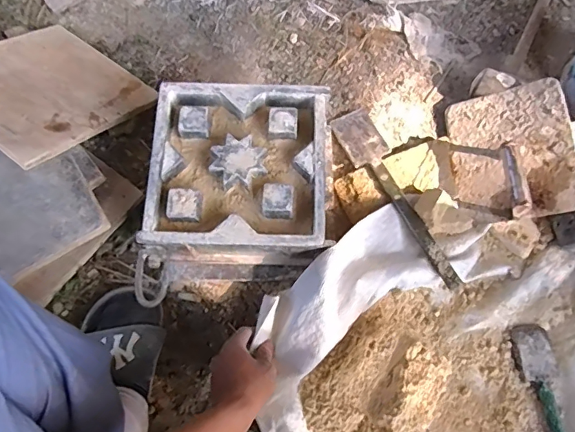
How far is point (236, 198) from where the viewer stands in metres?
0.621

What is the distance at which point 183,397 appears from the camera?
63.8cm

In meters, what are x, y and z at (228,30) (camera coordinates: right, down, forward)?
(-0.107, -0.335, 0.838)

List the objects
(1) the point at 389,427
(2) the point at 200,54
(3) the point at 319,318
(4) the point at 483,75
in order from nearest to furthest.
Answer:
1. (1) the point at 389,427
2. (3) the point at 319,318
3. (4) the point at 483,75
4. (2) the point at 200,54

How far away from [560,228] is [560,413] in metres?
0.257

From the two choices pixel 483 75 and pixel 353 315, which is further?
pixel 483 75

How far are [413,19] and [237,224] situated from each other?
523 millimetres

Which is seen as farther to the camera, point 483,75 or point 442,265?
point 483,75

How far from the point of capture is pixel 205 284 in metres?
0.685

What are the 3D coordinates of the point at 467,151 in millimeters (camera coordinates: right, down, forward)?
(284, -102, 734)

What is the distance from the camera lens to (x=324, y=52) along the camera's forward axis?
2.679 ft

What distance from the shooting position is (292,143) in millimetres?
642

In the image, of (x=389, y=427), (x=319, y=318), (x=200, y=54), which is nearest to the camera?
(x=389, y=427)

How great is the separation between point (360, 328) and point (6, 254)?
48.9cm

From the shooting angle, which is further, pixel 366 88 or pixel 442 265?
pixel 366 88

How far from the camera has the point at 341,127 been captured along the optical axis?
29.63 inches

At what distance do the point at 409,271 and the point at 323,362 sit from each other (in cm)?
16.8

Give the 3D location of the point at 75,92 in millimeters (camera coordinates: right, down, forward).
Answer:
(-330, -192, 722)

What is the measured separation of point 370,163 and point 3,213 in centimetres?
53.9

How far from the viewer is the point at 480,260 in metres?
0.697

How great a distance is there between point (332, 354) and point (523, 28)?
0.666 meters

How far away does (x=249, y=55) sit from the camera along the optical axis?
81.9 centimetres

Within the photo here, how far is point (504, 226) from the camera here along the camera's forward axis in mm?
696
